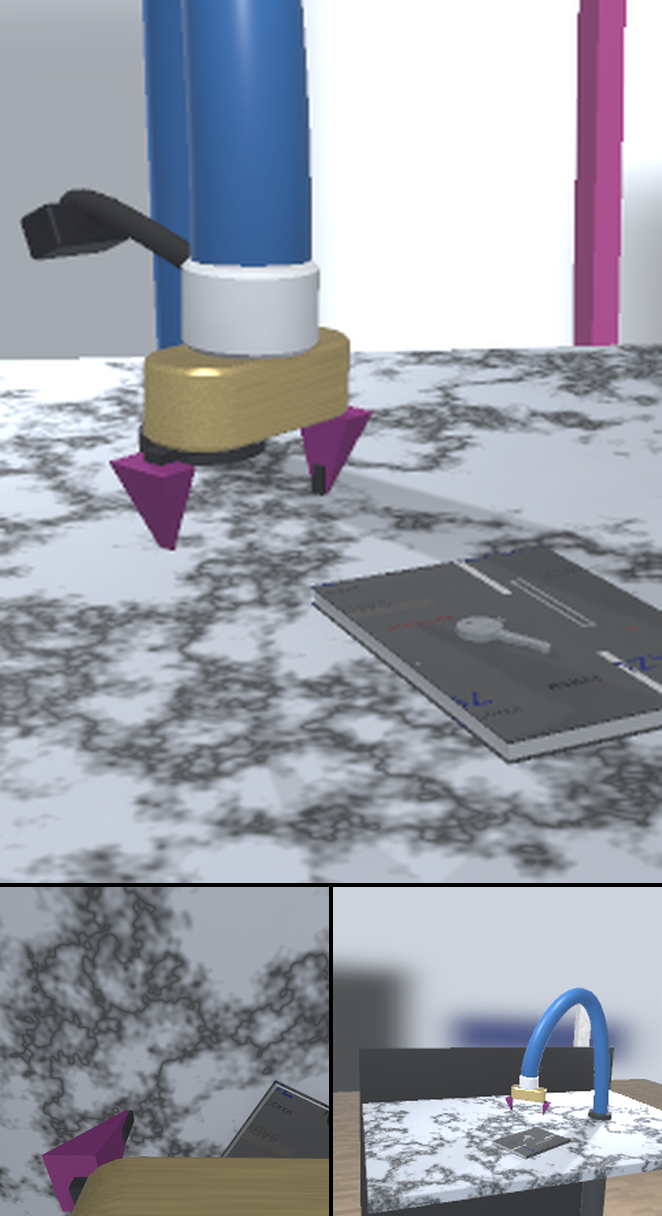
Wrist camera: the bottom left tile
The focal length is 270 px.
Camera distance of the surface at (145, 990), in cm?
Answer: 18.7 cm
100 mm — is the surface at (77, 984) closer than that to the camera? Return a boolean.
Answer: False
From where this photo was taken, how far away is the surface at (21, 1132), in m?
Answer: 0.262 m
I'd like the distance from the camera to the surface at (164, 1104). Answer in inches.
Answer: 8.8 in
